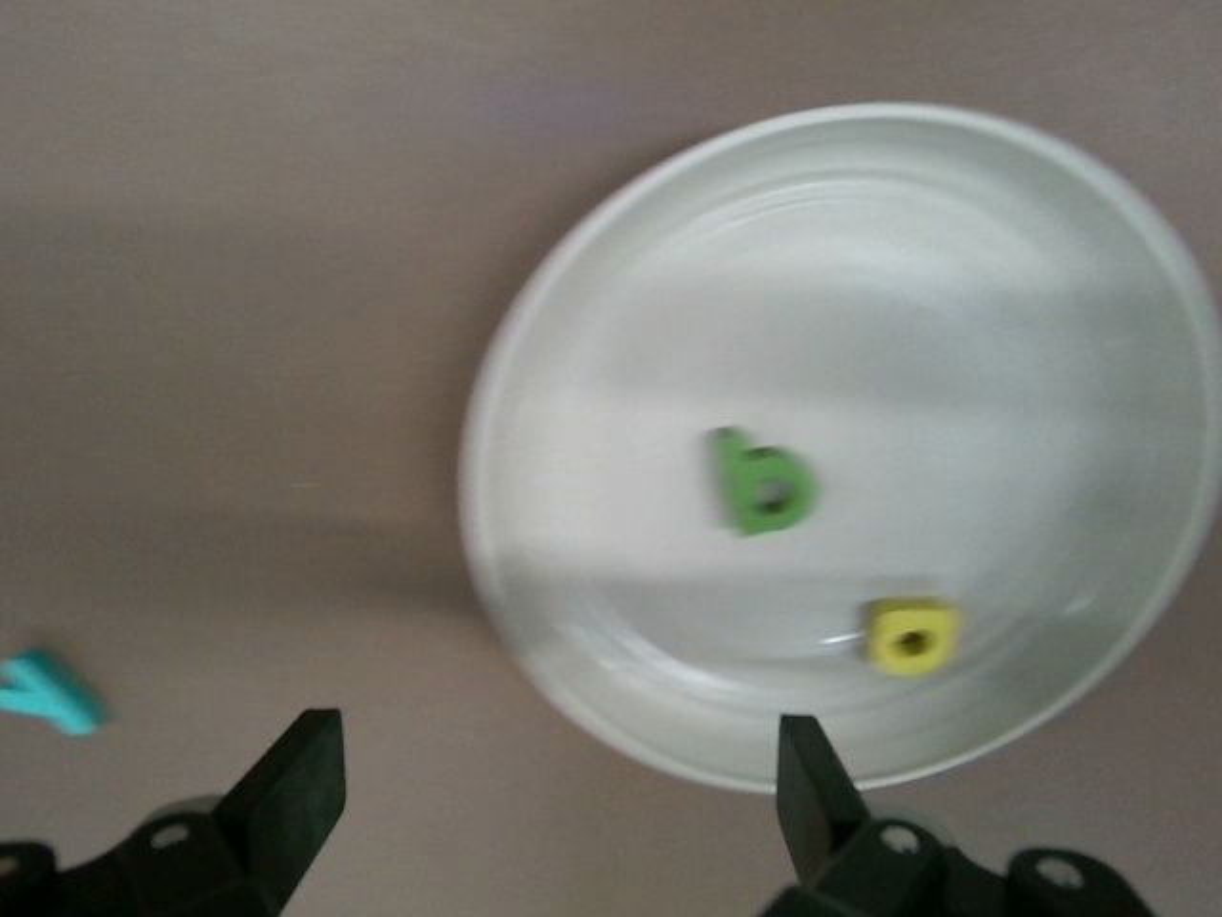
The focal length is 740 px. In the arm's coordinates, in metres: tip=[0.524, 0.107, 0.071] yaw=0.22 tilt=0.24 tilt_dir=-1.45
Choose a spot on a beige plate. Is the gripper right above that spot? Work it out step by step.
Beige plate: pixel (1070, 249)
Spot straight below the gripper: (583, 579)
Offset right in the picture ~ 0.128 m
Offset up in the picture ~ 0.099 m
Picture right, in the arm's axes = (cos(yaw), sin(yaw)) = (cos(0.22), sin(0.22)) = (0.976, 0.218)
Picture up, in the arm's axes = (-sin(yaw), cos(yaw)) = (-0.218, 0.976)
Move = offset right * picture right + offset up * picture up = 0.128 * (0.976, 0.218) + 0.099 * (-0.218, 0.976) = (0.103, 0.125) m
New position = tip + move = (0.524, 0.107) + (0.103, 0.125) = (0.627, 0.232) m
Length of the move = sqrt(0.103**2 + 0.125**2) = 0.162 m
Lined up (within 0.02 m)? 0.162 >= 0.02, so no
